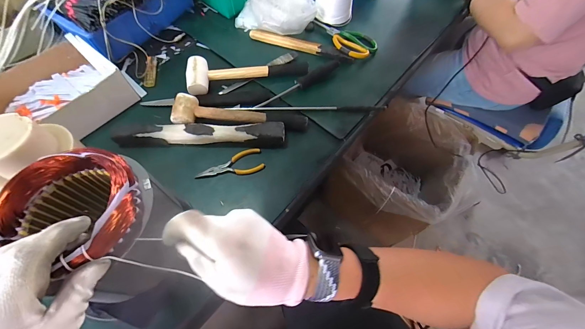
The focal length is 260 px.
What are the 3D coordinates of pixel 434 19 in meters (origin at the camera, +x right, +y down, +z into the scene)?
(0.428, -0.437, 0.776)

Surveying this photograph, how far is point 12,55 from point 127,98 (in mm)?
326

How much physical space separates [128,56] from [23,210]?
48.3 cm

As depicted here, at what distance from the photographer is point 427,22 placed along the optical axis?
0.800 metres

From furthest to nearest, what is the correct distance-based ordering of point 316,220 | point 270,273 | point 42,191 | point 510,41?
point 316,220
point 510,41
point 42,191
point 270,273

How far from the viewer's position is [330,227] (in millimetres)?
1178

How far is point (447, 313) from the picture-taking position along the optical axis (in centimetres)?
28.7

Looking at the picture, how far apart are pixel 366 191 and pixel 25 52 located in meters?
0.944

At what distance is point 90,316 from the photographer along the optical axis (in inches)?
13.84

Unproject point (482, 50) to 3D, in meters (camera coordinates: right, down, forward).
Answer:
(0.567, -0.340, 0.769)

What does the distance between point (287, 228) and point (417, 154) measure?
0.661m

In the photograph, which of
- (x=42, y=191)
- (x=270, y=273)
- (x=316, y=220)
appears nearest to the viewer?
(x=270, y=273)

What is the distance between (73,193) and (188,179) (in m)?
0.162

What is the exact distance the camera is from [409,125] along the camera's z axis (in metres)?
0.965

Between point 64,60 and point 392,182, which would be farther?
point 392,182

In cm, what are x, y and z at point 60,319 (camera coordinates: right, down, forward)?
(-18.5, 12.4, 20.6)

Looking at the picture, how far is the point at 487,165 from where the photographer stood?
147.4 cm

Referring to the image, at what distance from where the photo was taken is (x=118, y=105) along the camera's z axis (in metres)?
0.520

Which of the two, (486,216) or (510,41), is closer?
(510,41)

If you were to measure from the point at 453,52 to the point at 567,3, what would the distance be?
470mm

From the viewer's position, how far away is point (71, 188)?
1.032 feet

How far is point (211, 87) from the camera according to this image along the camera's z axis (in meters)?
0.567

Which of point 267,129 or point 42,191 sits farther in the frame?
point 267,129
